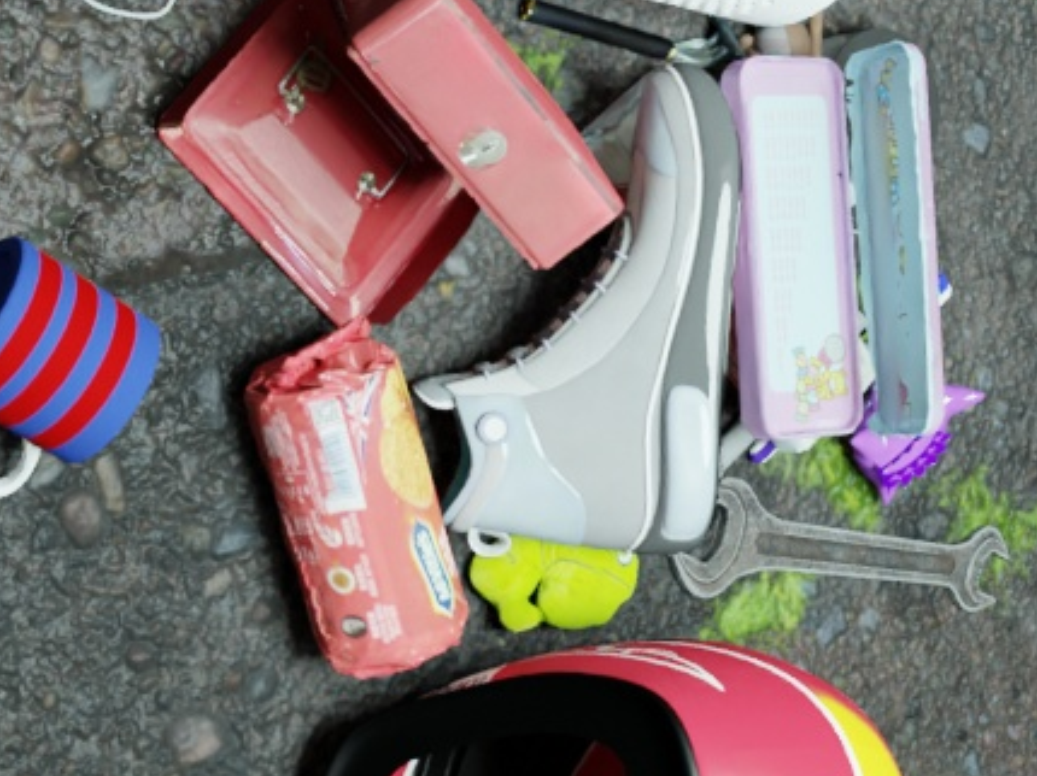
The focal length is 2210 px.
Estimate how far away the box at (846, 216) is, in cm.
119.4
